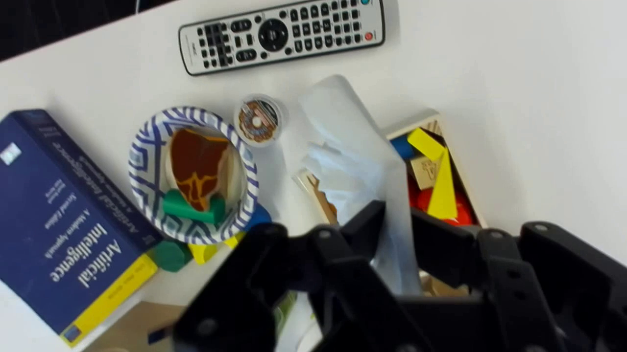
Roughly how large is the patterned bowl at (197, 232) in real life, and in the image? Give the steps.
True size ≈ 14.8 cm
Opposite edges: (154, 115), (231, 236)
Size in pixels = sqrt((231 - 154)^2 + (236 - 115)^2) = 143 px
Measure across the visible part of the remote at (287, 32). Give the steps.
True size ≈ 20.1 cm
Opposite edges: (180, 50), (383, 16)
Size in pixels = sqrt((383 - 180)^2 + (50 - 16)^2) = 206 px
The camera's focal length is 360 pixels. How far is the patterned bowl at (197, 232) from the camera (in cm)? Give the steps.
Distance = focal length * true size / size in pixels = 360 * 14.8 / 143 = 37.3 cm
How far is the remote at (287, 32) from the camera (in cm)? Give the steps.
Distance = focal length * true size / size in pixels = 360 * 20.1 / 206 = 35.1 cm
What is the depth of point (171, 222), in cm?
39.6
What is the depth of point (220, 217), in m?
0.386
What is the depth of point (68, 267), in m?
0.427
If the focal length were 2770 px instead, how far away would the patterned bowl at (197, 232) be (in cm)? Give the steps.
Distance = focal length * true size / size in pixels = 2770 * 14.8 / 143 = 286.7 cm
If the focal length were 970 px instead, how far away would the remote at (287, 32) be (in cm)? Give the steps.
Distance = focal length * true size / size in pixels = 970 * 20.1 / 206 = 94.6 cm
